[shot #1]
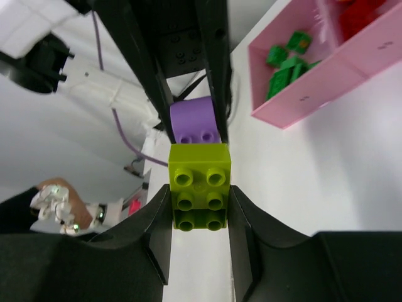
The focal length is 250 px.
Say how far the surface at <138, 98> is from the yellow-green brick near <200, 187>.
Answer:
40.9 centimetres
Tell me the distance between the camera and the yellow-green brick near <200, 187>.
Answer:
12.7 centimetres
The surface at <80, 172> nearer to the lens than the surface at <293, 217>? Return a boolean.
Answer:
False
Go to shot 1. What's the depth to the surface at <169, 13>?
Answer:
17.0 centimetres
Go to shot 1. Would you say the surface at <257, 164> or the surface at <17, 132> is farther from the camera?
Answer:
The surface at <17, 132>
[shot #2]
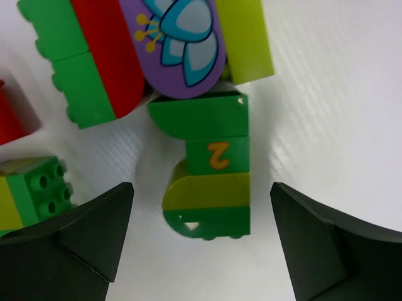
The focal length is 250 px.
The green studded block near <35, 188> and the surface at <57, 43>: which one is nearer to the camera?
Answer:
The surface at <57, 43>
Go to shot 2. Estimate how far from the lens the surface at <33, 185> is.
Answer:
13.0 centimetres
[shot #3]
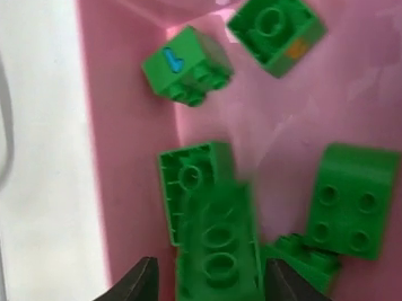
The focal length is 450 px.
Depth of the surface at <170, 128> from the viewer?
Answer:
24.2 centimetres
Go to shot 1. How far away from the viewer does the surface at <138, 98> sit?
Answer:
49.3 centimetres
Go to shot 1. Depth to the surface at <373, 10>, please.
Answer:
30.8 centimetres
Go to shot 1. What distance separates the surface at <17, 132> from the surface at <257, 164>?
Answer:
131.8 centimetres
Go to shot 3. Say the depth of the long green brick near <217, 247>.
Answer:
17.8 centimetres
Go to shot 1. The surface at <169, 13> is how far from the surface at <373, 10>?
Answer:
28.5 centimetres
